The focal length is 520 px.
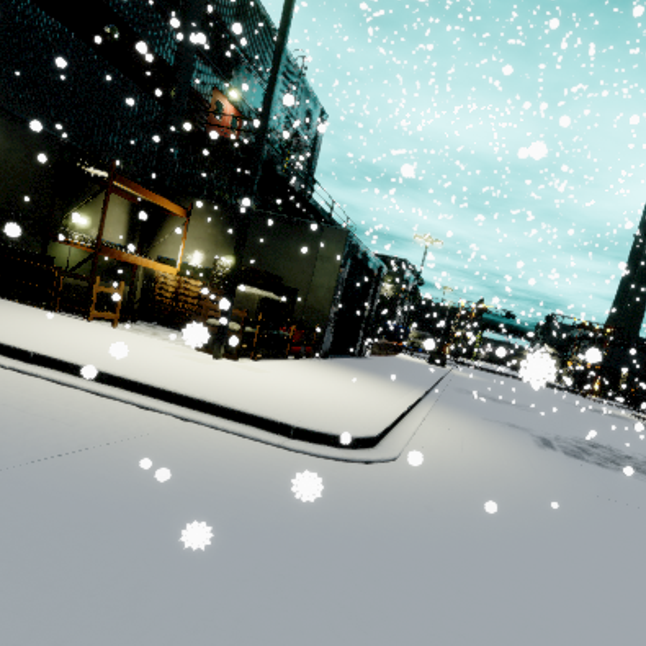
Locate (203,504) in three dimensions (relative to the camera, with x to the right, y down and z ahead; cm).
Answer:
(-102, 159, 444)

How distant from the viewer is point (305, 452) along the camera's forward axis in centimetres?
682

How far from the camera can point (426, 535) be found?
15.7ft

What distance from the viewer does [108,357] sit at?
9.52m

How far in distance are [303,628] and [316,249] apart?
60.0 feet

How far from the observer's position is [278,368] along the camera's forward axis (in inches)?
539

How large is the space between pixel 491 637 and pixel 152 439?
14.2ft

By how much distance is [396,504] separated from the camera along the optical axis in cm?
556

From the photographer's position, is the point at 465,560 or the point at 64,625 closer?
the point at 64,625

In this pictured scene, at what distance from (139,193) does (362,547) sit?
16.8 meters

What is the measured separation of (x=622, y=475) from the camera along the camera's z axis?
35.6ft

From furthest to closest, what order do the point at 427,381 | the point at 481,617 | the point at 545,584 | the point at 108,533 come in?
the point at 427,381 → the point at 545,584 → the point at 108,533 → the point at 481,617

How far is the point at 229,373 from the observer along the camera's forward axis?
35.5 ft

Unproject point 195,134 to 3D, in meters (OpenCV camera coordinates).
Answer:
(-5.20, -7.62, 24.05)

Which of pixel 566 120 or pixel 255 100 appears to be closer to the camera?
pixel 566 120

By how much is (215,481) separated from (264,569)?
1704 millimetres

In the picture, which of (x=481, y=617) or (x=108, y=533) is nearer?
(x=481, y=617)

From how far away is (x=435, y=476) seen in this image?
281 inches

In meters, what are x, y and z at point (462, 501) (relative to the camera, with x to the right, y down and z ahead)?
(1.76, 2.26, 6.19)

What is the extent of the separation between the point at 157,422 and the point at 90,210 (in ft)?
48.5

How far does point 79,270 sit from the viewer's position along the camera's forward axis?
19.7m

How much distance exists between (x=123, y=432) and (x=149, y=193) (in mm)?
14476

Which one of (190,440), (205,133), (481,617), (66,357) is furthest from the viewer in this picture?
(205,133)
